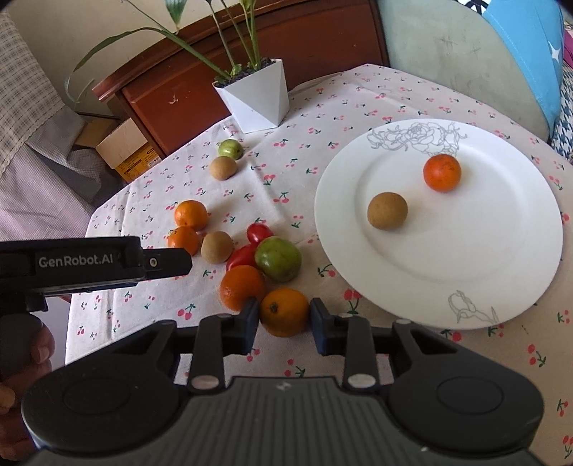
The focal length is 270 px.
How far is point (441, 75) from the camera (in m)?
0.301
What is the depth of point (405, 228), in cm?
17.4
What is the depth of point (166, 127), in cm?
36.8
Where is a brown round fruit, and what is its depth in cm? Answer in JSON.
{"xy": [388, 210], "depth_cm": 16.3}
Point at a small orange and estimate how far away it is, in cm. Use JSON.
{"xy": [285, 312], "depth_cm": 13.0}
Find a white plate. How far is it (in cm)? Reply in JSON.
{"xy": [509, 258], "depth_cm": 12.9}
